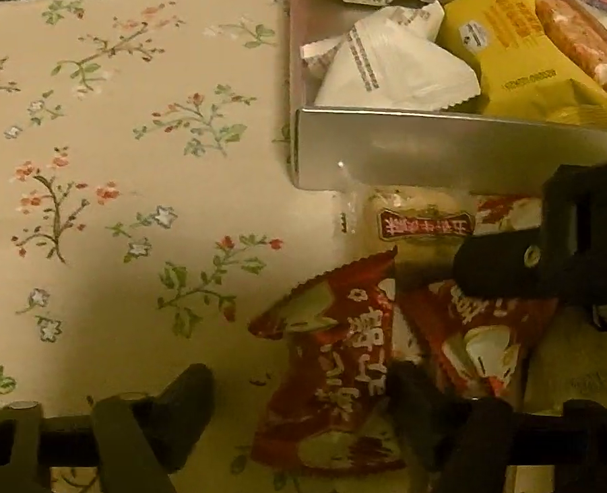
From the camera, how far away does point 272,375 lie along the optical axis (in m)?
0.167

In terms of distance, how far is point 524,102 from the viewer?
19.0cm

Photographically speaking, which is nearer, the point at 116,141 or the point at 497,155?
the point at 497,155

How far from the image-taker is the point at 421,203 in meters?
0.182

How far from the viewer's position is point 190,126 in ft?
0.727

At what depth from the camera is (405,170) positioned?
19.7 centimetres

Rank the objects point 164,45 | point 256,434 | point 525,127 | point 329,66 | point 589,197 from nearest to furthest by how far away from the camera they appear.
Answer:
1. point 589,197
2. point 256,434
3. point 525,127
4. point 329,66
5. point 164,45

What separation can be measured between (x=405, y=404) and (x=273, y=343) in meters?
0.065

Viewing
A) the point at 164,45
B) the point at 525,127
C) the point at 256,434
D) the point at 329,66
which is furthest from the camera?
the point at 164,45

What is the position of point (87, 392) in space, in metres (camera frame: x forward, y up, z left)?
(0.158, -0.050, 0.075)

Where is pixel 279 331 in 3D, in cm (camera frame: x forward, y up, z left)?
(14.3, -2.4, 0.7)

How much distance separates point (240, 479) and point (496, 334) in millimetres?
94

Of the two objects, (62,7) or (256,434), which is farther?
(62,7)

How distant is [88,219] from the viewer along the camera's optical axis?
0.194 meters

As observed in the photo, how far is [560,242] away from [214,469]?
0.126 meters

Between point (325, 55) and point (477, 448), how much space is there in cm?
18.7

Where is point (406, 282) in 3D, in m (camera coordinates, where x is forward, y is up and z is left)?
(0.168, -0.012, -0.035)

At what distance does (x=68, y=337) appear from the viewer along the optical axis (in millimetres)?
168

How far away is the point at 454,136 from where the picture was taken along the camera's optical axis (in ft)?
0.587

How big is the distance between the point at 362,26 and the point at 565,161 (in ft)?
0.330

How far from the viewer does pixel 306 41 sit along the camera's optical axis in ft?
0.848

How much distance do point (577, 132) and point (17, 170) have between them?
24.1 cm
